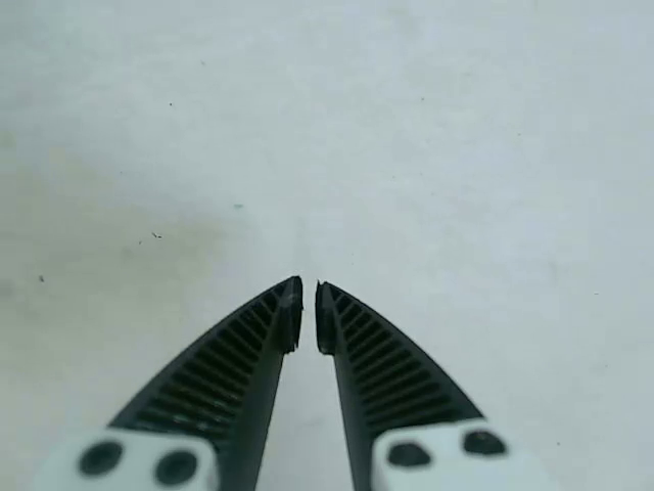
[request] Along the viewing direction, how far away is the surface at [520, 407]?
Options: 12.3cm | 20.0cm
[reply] 20.0cm
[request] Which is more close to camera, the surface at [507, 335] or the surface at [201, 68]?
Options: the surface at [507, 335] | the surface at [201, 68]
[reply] the surface at [201, 68]
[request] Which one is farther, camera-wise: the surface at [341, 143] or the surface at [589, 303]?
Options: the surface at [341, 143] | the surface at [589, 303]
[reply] the surface at [589, 303]
